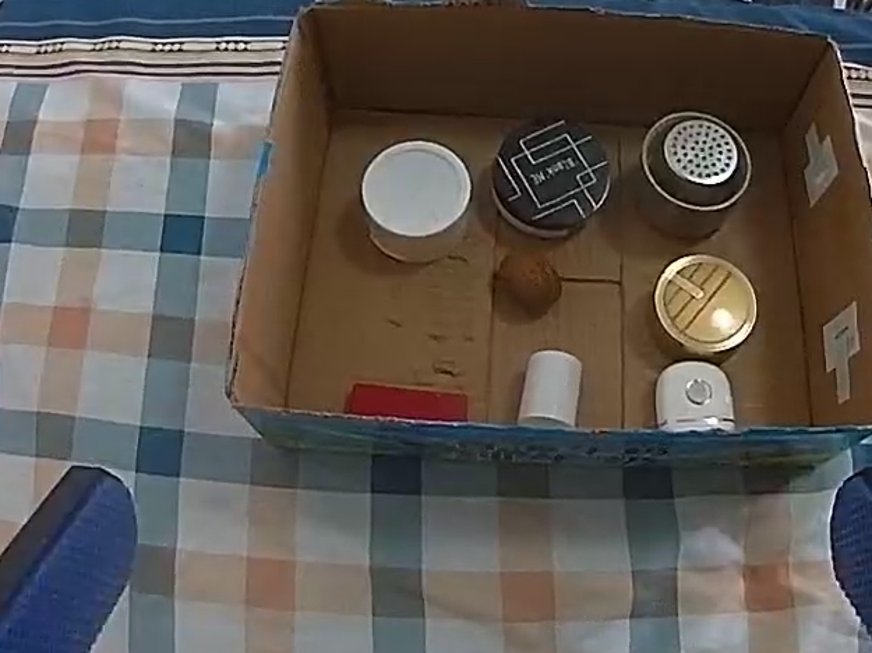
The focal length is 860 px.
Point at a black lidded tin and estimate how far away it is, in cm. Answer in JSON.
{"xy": [554, 176], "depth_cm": 53.3}
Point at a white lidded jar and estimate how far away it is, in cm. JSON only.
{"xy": [419, 197], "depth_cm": 51.0}
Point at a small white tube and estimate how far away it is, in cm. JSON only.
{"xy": [554, 388], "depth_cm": 46.9}
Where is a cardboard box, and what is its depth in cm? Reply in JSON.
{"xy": [858, 281], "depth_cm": 44.4}
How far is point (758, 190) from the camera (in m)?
0.560
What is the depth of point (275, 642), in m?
0.426
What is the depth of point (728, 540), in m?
0.454
